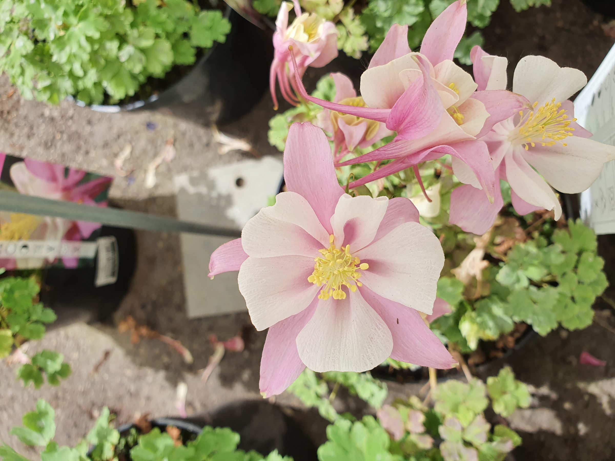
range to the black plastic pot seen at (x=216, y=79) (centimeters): 39.6
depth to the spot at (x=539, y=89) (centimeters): 18.4
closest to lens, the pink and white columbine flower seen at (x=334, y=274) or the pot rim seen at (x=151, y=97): pink and white columbine flower
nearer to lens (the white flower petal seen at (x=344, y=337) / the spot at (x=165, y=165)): white flower petal seen at (x=344, y=337)
